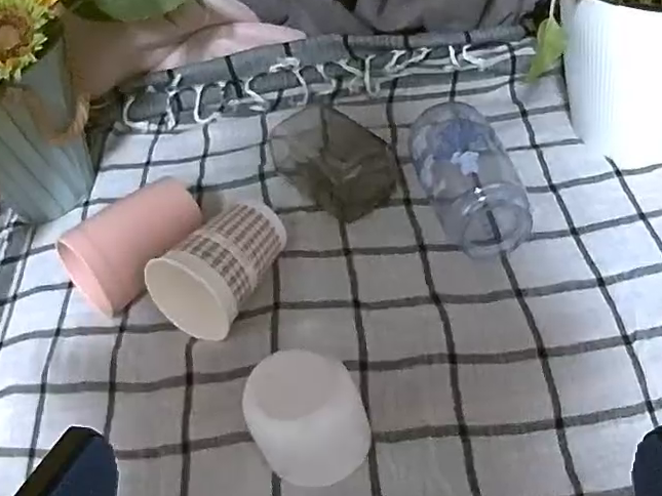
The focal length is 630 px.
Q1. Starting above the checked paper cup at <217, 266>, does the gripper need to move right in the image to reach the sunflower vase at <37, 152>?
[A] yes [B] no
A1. B

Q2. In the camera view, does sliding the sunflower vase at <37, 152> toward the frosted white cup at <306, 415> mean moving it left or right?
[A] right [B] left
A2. A

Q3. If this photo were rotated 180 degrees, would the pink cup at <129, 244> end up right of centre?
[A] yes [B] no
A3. A

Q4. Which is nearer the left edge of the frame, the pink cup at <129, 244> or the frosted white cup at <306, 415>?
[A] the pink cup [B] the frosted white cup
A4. A

